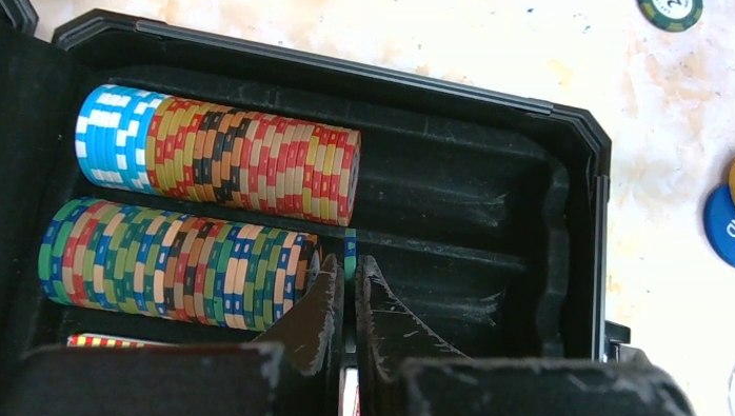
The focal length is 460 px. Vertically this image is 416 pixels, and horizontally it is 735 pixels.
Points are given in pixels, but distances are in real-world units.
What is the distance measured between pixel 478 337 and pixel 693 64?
0.206 meters

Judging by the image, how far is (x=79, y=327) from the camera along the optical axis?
161 mm

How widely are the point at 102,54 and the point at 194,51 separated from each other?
0.034m

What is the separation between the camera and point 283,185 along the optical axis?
167 millimetres

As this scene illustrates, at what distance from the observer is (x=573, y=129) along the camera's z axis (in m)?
0.185

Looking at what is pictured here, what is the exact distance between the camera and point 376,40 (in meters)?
0.233

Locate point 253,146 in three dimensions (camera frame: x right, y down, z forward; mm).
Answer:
(-42, -22, 165)

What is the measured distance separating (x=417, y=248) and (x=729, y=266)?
0.179 metres

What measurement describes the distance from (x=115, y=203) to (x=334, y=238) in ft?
0.272

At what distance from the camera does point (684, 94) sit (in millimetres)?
260

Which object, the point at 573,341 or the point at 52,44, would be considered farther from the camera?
the point at 573,341

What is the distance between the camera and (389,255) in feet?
0.625

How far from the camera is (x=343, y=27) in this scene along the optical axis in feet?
0.760

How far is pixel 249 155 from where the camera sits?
0.164 m

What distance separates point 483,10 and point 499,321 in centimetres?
16.4

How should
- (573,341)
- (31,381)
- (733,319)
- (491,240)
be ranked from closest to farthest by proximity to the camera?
(31,381) < (573,341) < (491,240) < (733,319)

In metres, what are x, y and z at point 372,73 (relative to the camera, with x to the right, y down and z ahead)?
(0.002, -0.051, 0.174)

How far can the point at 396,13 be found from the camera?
238mm

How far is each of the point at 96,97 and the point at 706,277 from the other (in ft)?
0.968

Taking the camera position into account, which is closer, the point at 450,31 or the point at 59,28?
the point at 59,28

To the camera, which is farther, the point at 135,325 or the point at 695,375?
the point at 695,375

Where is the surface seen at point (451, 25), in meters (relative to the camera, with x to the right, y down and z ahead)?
(0.044, -0.097, 0.242)

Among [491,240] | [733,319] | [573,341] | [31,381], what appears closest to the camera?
[31,381]
